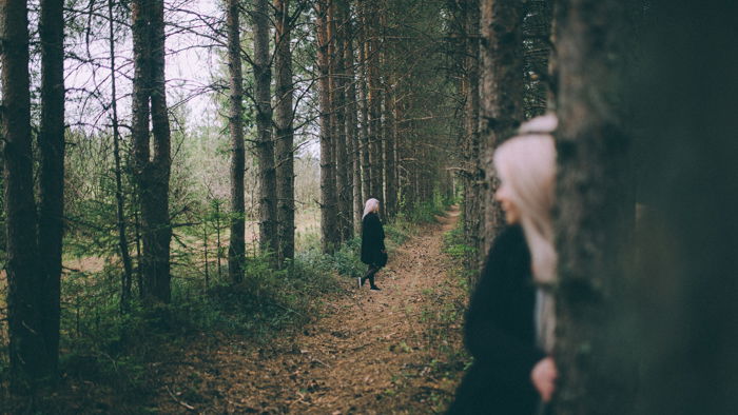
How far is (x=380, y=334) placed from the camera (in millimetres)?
7148

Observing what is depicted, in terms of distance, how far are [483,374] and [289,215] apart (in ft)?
29.6

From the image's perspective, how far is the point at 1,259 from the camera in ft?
16.5

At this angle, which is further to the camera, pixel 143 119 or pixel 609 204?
pixel 143 119

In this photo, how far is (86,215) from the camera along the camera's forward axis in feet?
17.9

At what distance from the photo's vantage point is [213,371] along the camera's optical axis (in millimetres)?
5492

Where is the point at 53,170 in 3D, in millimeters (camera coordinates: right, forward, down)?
(-3678, 4500, -436)

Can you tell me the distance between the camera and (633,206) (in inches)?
83.9

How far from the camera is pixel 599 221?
127 cm

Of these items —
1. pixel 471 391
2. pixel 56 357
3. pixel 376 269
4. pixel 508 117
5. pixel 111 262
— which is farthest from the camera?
pixel 376 269

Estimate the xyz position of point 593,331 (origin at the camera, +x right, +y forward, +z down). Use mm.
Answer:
(751, 1296, 415)

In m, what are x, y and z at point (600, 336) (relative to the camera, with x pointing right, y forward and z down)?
(0.78, 1.30, 0.43)

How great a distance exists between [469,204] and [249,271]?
19.4 feet

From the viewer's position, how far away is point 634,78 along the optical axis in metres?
2.09

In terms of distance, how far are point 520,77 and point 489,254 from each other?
263cm

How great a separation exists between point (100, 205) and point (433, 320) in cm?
565

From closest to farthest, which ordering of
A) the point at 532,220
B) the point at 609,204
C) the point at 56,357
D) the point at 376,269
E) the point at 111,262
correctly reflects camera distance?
the point at 609,204, the point at 532,220, the point at 56,357, the point at 111,262, the point at 376,269

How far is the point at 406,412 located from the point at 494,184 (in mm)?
2603

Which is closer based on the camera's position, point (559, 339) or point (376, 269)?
point (559, 339)

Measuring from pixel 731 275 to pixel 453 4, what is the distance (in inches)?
284

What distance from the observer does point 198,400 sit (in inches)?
189

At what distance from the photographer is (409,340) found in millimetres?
6375

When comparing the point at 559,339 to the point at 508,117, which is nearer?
the point at 559,339
